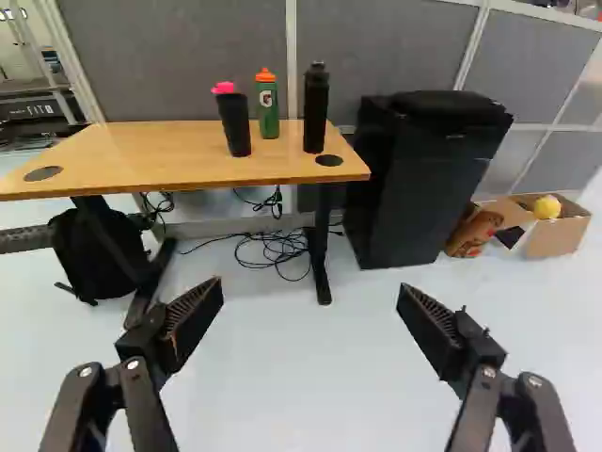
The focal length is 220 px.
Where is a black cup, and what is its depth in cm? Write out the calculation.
Location: (232, 105)
Opposite edges: (223, 126), (248, 123)
Span in the image = √((248 - 223)² + (126 - 123)²) = 25 px
Real span ≈ 7.5 cm
Depth = focal length · real span / span in the image = 220 · 7.5 / 25 = 66.0 cm
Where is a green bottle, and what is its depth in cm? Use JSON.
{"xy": [266, 79], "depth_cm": 75.1}
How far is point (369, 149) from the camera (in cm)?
107.1
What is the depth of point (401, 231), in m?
1.106
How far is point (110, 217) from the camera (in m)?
0.903
